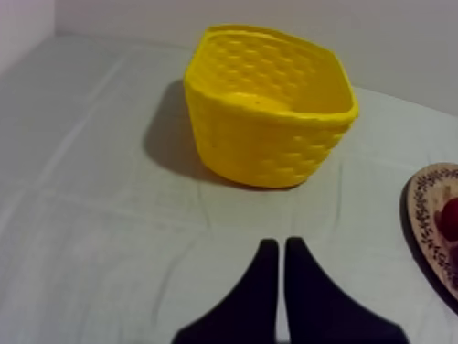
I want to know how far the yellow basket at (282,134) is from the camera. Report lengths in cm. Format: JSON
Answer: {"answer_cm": 34.3}
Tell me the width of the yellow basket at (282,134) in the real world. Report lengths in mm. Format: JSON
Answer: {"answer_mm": 173}
